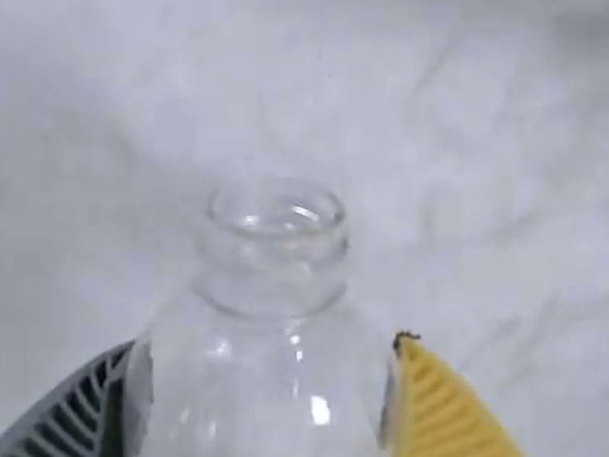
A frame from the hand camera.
For the log: distance between pixel column 440, row 310 and pixel column 479, row 428, in cm? Round it. Use a full sentence.
The Euclidean distance from pixel column 440, row 310 to pixel column 479, row 428 measures 7 centimeters.
In the actual world, pixel column 583, row 286 is how far from pixel column 107, row 436, in cm? Round it. Use a full sentence.
As the crow flies, pixel column 583, row 286 to pixel column 107, row 436 is 13 centimeters.
Depth reading at pixel column 583, row 286, in cm? Round it. Use a full sentence.
The scene depth at pixel column 583, row 286 is 18 centimeters.
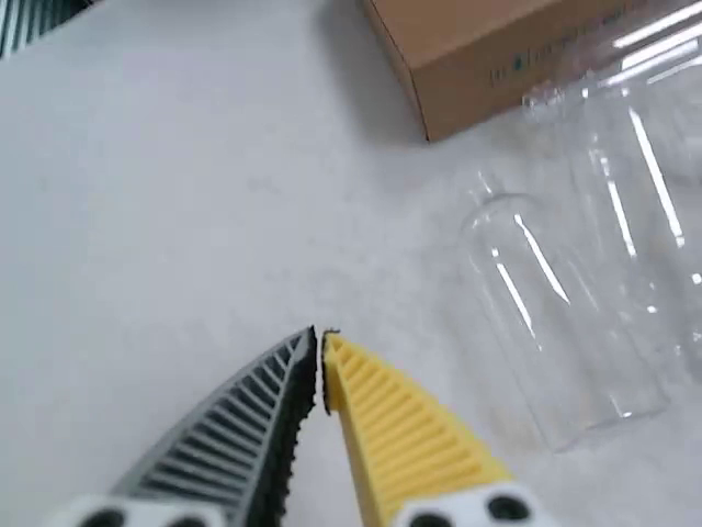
For the log: distance between pixel column 76, row 395 and the matte white table located at column 165, row 198, in cm? Round it. Use a full sentence.
The Euclidean distance from pixel column 76, row 395 to the matte white table located at column 165, row 198 measures 13 centimeters.
In the actual world, pixel column 623, row 458 is how far from pixel column 612, row 480, in cm? Round it. Use a full sentence.
As the crow flies, pixel column 623, row 458 to pixel column 612, row 480 is 1 centimeter.
Depth reading at pixel column 384, row 165, in cm? Round it. Use a full sentence.
The scene depth at pixel column 384, row 165 is 27 centimeters.
